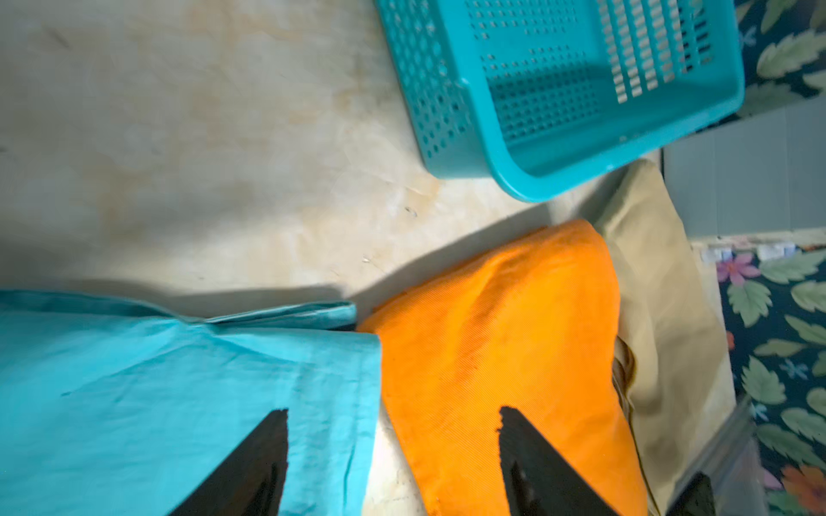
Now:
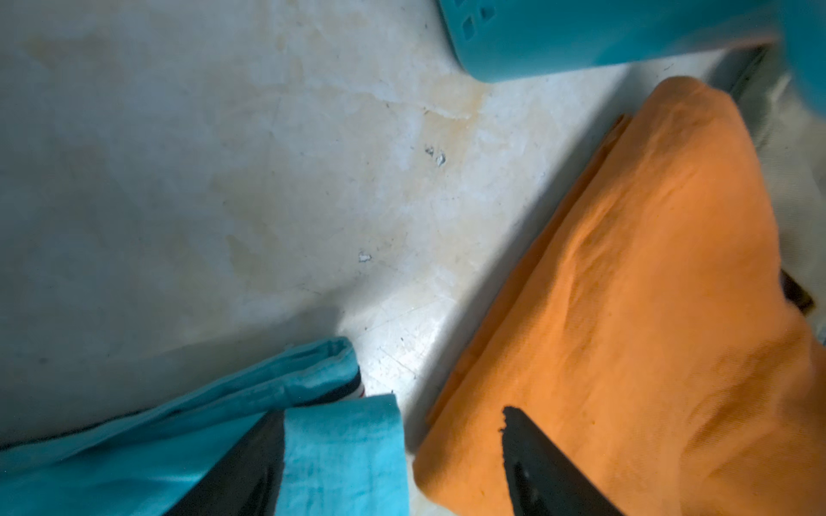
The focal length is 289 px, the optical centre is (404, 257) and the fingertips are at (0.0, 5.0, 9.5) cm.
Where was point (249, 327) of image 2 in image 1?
[300, 284]
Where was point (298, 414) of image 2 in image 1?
[324, 332]
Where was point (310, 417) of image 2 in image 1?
[330, 334]
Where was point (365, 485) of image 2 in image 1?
[356, 377]
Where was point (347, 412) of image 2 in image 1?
[351, 336]
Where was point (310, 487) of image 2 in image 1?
[326, 373]
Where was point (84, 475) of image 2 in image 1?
[217, 332]
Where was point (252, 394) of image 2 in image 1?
[299, 317]
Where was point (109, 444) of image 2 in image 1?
[226, 324]
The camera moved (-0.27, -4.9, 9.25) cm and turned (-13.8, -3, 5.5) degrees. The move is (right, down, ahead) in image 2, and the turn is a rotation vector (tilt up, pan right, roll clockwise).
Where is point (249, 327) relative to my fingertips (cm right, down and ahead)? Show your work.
In image 1: (300, 284)
Lens distortion: small
Corrected for the turn = (300, 284) rotated by (13.8, 3, -5.5) degrees = (316, 223)
Parallax in y = 223 - 327 = -104 px
Pixels from centre = 223 - 257 = -34 px
Depth = (focal length × move down - pixels from centre × move ahead) / parallax = (289 × (-4.9) - (-34) × 9.25) / (-104) = (-1416.1 - (-314.5)) / (-104) = -1101.6 / (-104) = 10.6 cm
Right of the camera ≈ -5.6 cm
Down from the camera ≈ 2.4 cm
Offset = (right, down, depth) - fingertips = (-5.6, 2.4, 10.6) - (0.0, 5.0, 9.5) = (-5.6, -2.6, 1.1) cm
If I closed now, would that point be between the fingertips? no
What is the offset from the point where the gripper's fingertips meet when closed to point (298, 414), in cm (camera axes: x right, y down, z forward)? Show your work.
In image 1: (324, 332)
Lens distortion: small
Corrected for the turn = (324, 332) rotated by (13.8, 3, -5.5) degrees = (346, 267)
Parallax in y = 267 - 414 = -147 px
Pixels from centre = 267 - 257 = 10 px
Depth = (focal length × move down - pixels from centre × move ahead) / parallax = (289 × (-4.9) - 10 × 9.25) / (-147) = (-1416.1 - 92.5) / (-147) = -1508.6 / (-147) = 10.3 cm
Right of the camera ≈ -3.8 cm
Down from the camera ≈ 5.2 cm
Offset = (right, down, depth) - fingertips = (-3.8, 5.2, 10.3) - (0.0, 5.0, 9.5) = (-3.8, 0.2, 0.8) cm
If I closed now, would that point be between the fingertips? maybe
